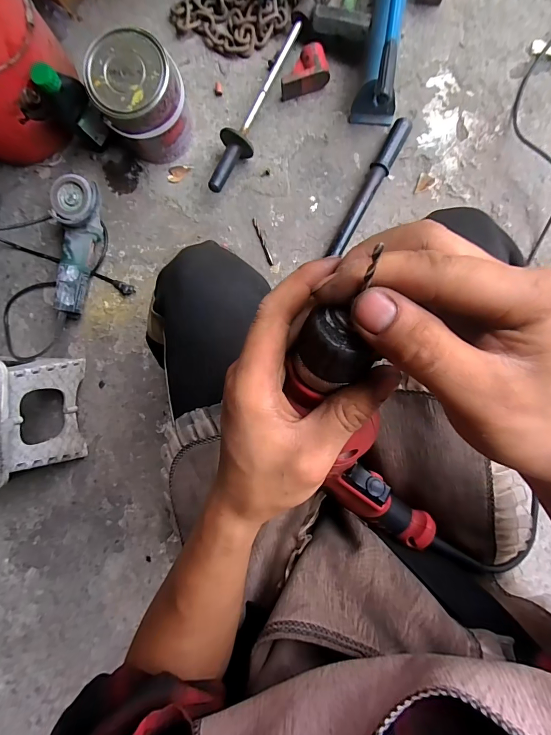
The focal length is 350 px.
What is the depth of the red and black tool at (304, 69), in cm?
73.5
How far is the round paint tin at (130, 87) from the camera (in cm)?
70.5
